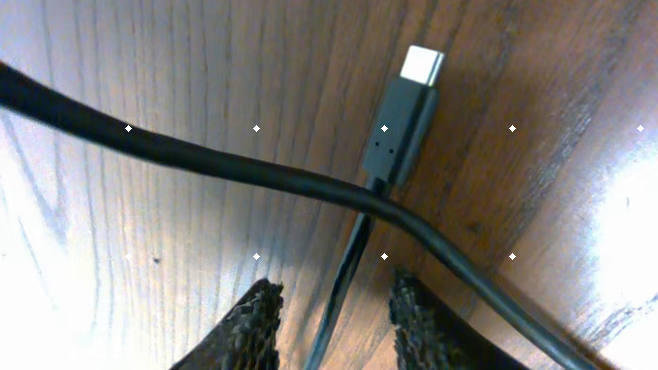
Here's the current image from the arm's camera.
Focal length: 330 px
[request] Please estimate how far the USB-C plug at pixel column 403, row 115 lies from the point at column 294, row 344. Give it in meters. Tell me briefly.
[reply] approx 0.097 metres
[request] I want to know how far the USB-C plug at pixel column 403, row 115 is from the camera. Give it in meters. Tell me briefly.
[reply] Somewhere near 0.077 metres.
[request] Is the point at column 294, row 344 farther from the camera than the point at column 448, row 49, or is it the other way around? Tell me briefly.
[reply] Probably the point at column 294, row 344.
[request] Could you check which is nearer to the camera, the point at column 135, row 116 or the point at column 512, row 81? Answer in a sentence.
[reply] The point at column 512, row 81 is in front.
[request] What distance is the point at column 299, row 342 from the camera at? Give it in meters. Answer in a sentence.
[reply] I'd estimate 0.126 metres.
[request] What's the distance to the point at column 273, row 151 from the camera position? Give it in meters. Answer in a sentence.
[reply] It's 0.103 metres away.
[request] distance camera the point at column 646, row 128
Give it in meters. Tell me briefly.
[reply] 0.062 metres.
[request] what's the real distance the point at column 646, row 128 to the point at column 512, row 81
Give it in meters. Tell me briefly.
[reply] Close to 0.025 metres.
